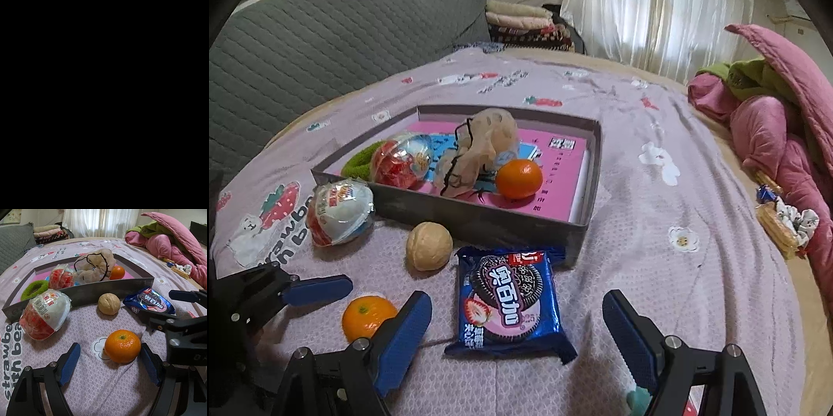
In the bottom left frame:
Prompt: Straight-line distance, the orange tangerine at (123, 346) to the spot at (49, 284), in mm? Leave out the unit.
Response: 139

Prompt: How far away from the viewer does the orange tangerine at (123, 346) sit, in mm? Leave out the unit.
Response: 91

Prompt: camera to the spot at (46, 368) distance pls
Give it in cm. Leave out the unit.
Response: 6.4

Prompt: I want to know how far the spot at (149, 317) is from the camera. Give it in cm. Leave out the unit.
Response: 10.2

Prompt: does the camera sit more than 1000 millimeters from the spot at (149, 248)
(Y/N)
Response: N

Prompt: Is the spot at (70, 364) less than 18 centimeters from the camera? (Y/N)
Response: Y

